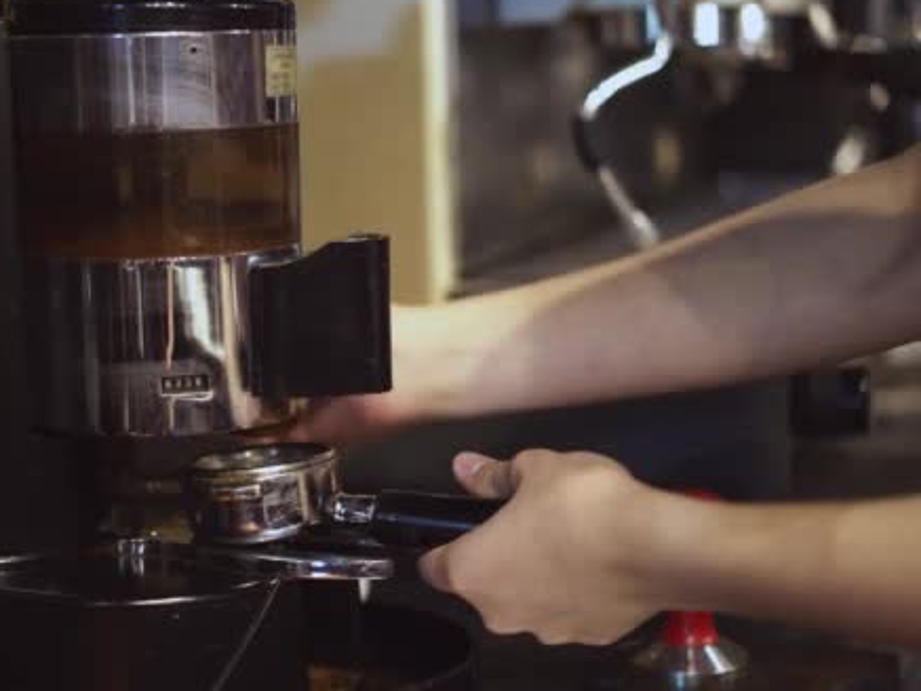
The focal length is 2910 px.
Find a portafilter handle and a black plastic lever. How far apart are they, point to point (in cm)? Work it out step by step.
Portafilter handle: at (412, 517), depth ≈ 133.1 cm
Black plastic lever: at (323, 323), depth ≈ 133.9 cm
Offset in the image plane ≈ 9.7 cm
Depth offset = 133.9 − 133.1 = 0.8 cm
Straight-line distance = √(offset in the image plane² + depth offset²) = √(9.7² + 0.8²) = 9.7 cm
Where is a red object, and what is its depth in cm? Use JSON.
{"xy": [692, 620], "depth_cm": 146.2}
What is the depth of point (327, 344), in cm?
134.0
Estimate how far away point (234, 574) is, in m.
1.33
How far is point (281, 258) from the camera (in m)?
1.35
